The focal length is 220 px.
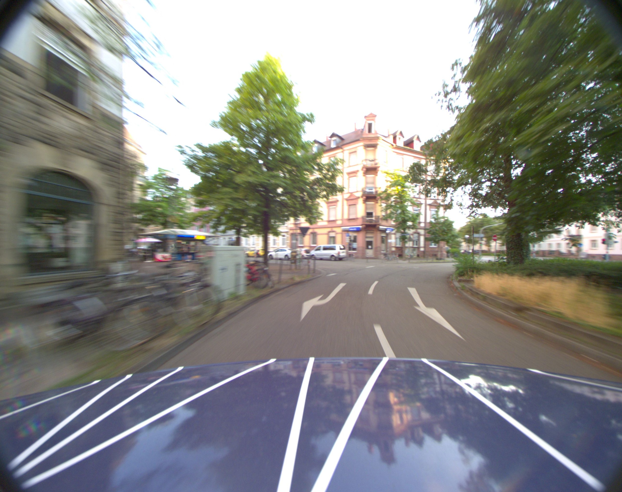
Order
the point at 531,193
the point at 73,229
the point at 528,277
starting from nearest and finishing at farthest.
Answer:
the point at 531,193 → the point at 528,277 → the point at 73,229

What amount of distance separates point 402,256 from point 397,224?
20.8 feet

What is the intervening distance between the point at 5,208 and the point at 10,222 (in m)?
0.33

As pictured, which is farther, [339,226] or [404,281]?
[339,226]

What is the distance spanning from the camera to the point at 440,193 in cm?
1386

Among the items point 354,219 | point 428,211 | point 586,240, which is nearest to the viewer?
point 354,219

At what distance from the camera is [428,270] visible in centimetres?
1682

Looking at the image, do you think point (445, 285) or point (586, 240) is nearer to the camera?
point (445, 285)

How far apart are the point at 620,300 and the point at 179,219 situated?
3100 cm

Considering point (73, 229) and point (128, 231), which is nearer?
point (128, 231)

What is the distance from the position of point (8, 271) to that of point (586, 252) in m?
66.6

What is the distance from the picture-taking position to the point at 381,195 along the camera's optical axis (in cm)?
2548

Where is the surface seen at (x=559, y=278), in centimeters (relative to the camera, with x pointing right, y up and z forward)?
(922, -112, 814)

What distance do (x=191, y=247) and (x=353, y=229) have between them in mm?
19188

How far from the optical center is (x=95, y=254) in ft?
22.5

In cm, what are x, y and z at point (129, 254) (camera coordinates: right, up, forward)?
(-687, -22, 822)

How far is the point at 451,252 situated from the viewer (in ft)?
117

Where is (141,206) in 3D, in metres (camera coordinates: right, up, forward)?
(-7.31, 1.78, 9.38)

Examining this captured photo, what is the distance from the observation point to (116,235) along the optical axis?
745 cm

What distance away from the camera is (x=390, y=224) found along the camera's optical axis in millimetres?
30278

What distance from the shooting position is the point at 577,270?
8365 millimetres

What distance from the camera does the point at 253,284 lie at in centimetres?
786

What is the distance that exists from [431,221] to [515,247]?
61.9ft
